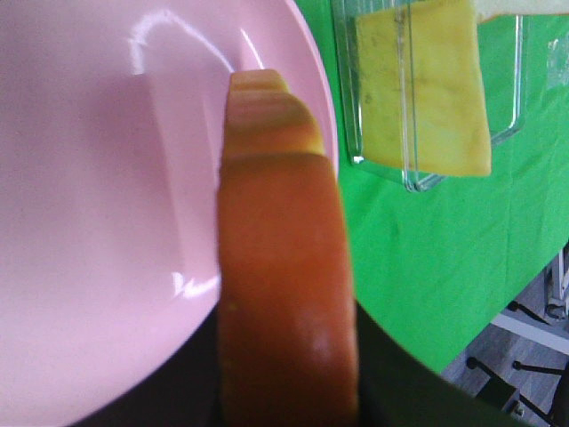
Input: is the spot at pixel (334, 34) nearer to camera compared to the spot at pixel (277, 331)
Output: No.
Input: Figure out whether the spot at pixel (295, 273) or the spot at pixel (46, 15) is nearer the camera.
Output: The spot at pixel (295, 273).
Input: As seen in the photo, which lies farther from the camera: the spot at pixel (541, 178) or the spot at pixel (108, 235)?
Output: The spot at pixel (541, 178).
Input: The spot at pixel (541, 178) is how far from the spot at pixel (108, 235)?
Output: 0.465 m.
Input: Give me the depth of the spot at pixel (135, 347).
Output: 0.190 m.
